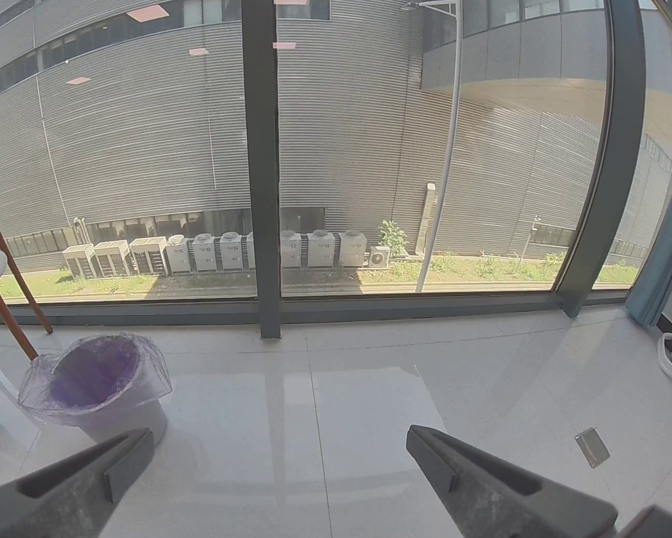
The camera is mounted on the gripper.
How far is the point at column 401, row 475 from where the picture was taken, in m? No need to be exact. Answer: 0.48 m
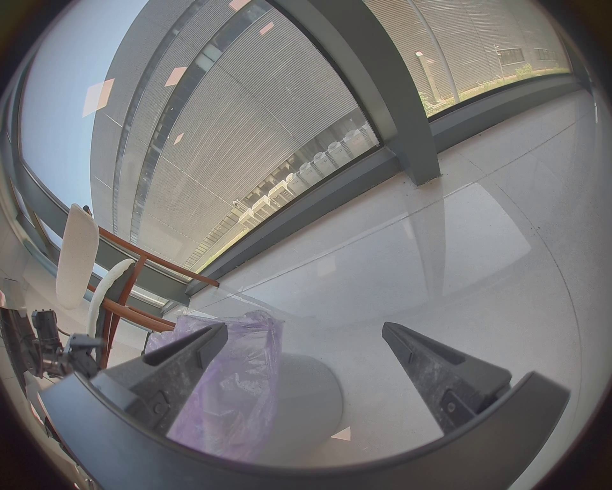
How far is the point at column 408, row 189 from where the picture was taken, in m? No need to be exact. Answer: 0.33 m
